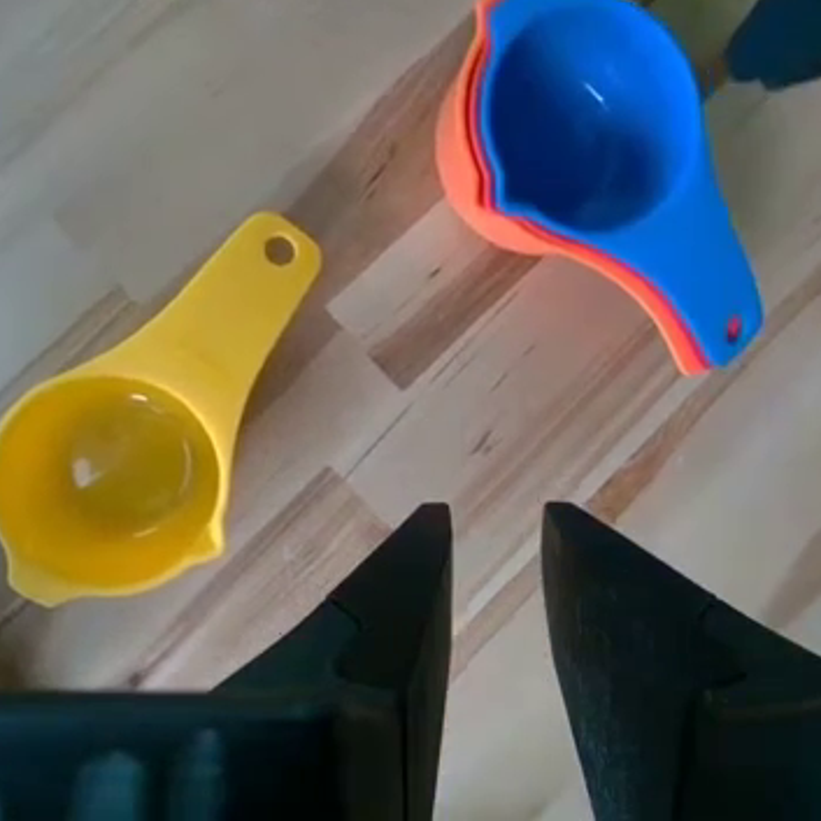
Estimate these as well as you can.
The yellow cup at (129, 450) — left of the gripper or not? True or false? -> True.
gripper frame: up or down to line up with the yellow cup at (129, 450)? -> Down.
